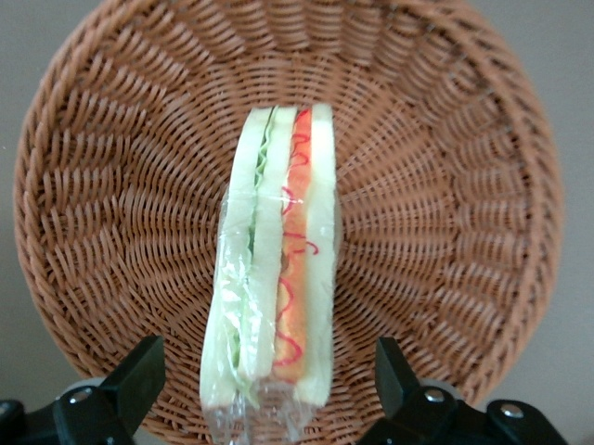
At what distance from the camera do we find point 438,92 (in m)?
0.192

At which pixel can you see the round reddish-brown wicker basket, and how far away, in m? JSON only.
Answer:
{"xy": [445, 184], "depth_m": 0.223}

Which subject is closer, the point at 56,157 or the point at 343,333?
the point at 56,157

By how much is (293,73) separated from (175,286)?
15.8 centimetres

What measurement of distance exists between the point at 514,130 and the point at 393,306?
0.128 meters

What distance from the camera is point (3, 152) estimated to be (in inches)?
9.66

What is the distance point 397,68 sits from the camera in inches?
7.80

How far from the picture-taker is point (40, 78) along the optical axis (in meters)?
0.234

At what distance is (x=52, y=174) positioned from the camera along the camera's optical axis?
0.200 metres

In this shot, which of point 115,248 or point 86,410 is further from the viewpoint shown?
point 115,248

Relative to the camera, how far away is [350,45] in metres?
0.200

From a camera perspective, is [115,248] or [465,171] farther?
[115,248]

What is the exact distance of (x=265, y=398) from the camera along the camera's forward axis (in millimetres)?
129

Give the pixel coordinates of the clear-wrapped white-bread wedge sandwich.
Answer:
[274,269]

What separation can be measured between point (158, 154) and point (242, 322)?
14.0 centimetres

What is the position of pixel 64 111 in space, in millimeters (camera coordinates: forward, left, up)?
(188, 124, 61)

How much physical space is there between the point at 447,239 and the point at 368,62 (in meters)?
0.119

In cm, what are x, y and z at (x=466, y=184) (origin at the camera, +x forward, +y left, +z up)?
(21.3, -9.9, 2.6)

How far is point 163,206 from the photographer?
0.232m
